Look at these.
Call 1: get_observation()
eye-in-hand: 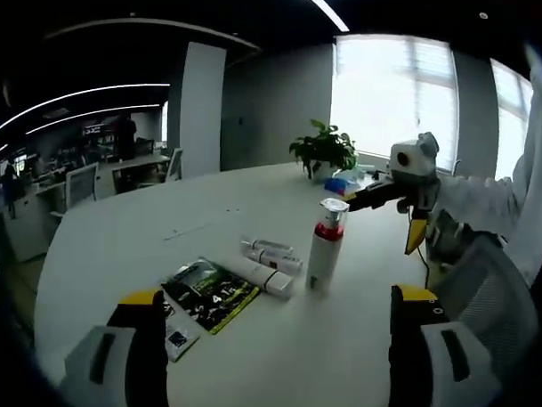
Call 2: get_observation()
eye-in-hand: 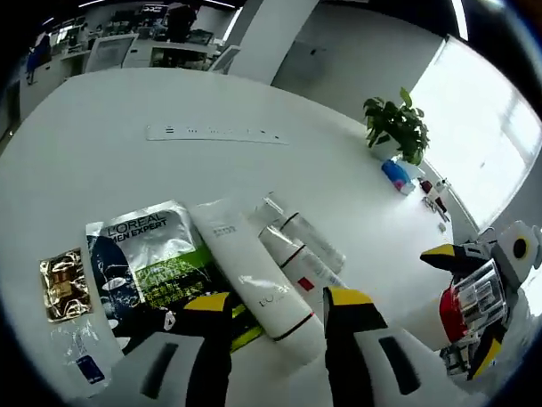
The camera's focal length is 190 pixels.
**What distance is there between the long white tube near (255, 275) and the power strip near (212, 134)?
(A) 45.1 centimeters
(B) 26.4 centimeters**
(B) 26.4 centimeters

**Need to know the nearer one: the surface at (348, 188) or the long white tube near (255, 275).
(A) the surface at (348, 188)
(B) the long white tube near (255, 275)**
(B) the long white tube near (255, 275)

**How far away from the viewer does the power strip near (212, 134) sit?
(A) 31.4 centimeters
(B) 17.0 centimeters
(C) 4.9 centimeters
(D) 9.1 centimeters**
(A) 31.4 centimeters

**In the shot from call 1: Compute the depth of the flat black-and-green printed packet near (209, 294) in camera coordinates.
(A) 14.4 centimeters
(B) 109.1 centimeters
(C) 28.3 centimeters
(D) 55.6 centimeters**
(C) 28.3 centimeters

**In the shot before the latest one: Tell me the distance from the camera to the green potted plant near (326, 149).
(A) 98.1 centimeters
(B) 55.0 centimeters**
(A) 98.1 centimeters

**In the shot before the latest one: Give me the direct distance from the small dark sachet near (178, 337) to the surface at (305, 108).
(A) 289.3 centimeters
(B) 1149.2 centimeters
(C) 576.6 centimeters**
(A) 289.3 centimeters

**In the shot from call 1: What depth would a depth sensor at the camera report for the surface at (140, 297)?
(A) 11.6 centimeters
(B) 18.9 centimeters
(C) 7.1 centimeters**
(C) 7.1 centimeters

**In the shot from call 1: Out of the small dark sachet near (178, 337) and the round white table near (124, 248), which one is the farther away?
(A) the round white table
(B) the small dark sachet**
(A) the round white table

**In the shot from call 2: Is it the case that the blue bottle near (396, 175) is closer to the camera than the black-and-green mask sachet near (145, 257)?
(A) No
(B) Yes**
(A) No

